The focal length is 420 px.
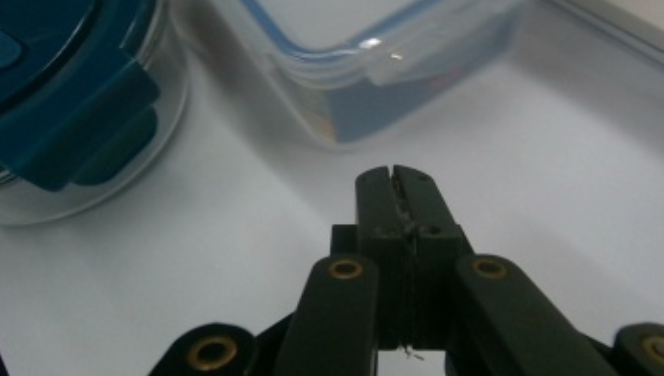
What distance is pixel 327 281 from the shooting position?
0.071 meters

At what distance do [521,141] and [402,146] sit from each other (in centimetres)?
5.3

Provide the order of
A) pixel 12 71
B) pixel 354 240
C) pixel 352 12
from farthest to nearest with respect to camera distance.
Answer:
pixel 352 12 → pixel 12 71 → pixel 354 240

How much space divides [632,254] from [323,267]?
0.467 feet

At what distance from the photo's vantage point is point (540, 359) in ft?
0.169

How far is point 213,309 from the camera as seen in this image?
0.564 feet

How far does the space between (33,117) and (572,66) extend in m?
0.220

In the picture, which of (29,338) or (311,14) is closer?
(29,338)

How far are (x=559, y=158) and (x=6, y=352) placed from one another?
244 millimetres

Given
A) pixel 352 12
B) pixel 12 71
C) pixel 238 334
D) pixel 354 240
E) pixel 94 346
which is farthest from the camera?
pixel 352 12

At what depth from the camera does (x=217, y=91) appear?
21.6cm

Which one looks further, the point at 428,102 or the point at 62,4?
the point at 428,102

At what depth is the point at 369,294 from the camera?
0.219ft

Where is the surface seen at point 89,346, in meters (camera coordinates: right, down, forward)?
(-0.097, 0.064, 0.174)

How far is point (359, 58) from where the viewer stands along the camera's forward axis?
0.131m

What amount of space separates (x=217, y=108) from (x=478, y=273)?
0.565 feet

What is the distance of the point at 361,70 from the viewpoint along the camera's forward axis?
0.135m

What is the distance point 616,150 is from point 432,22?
105mm

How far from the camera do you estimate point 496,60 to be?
0.197 meters

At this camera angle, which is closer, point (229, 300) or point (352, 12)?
point (229, 300)

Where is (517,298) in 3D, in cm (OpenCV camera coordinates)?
(2.9, 1.7, 6.5)

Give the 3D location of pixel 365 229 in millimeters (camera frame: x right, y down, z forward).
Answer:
(7, 8, 83)

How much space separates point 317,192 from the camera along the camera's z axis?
18.5cm
